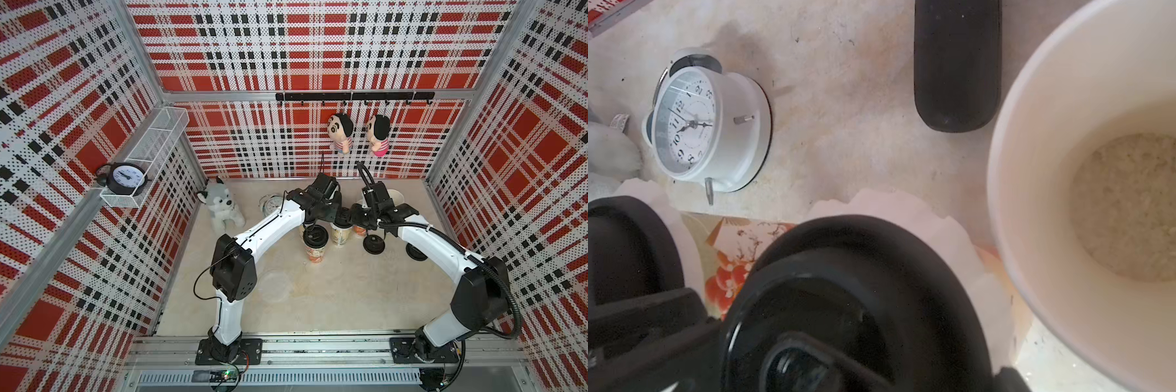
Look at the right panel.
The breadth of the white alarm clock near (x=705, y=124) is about 12.6 cm.
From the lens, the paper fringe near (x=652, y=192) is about 17.6 cm away.
